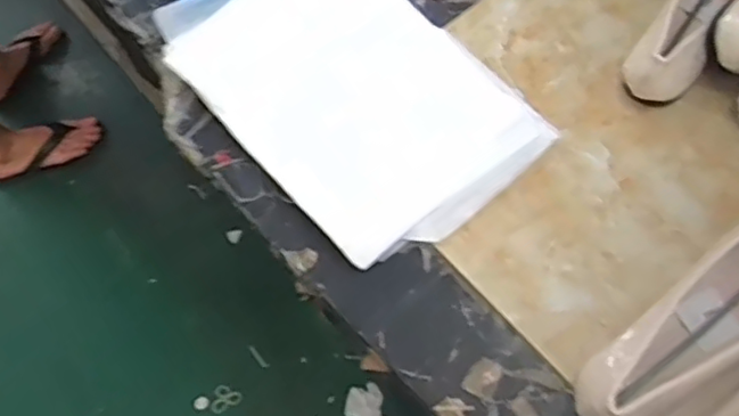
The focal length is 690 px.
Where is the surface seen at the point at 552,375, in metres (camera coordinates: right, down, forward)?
(0.136, 0.122, 0.516)

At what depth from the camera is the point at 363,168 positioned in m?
0.621

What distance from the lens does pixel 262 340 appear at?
1.292 meters

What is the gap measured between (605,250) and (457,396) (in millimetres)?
162

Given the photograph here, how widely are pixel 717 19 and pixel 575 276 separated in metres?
0.247

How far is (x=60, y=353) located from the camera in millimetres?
1398

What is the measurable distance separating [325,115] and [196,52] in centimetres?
13.2

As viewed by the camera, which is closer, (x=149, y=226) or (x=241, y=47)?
(x=241, y=47)

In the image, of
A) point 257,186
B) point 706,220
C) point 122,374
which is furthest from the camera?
point 122,374

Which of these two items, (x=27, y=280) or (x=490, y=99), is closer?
(x=490, y=99)

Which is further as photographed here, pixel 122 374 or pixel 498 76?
pixel 122 374

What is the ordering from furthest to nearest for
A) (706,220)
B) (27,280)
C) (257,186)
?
(27,280), (257,186), (706,220)

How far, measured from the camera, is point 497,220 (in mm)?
567

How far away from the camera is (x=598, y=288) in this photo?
0.532 m

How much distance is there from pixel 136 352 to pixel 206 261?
20.5 cm

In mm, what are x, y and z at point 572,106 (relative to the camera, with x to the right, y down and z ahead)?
(180, -90, 600)

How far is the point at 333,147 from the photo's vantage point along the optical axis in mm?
630

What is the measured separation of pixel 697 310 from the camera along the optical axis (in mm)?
500

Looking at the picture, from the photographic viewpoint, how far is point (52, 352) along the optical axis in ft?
4.611

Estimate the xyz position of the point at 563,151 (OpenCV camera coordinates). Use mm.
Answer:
(168, -50, 590)

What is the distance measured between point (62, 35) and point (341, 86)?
131.1cm

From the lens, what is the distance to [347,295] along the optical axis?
0.571 meters

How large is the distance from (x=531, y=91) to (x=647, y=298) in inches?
8.20
